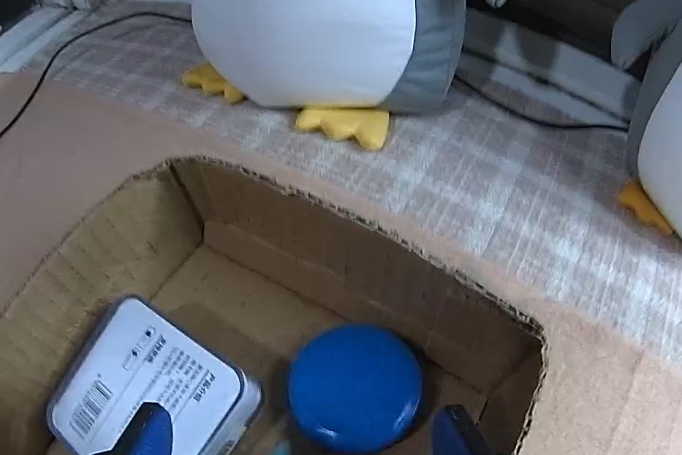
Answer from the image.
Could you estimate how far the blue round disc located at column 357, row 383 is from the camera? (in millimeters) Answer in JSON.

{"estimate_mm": 164}

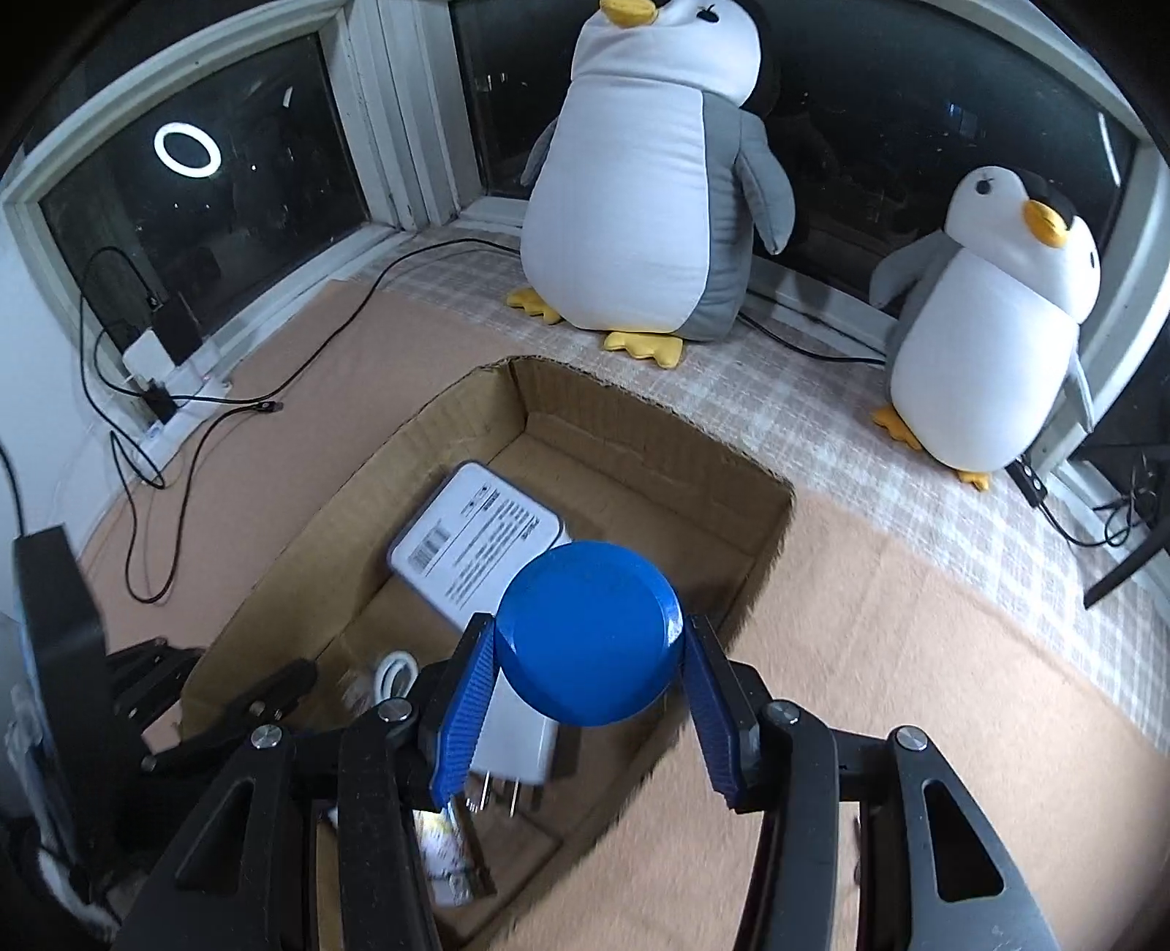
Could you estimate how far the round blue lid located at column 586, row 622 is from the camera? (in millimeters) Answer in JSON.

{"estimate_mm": 110}

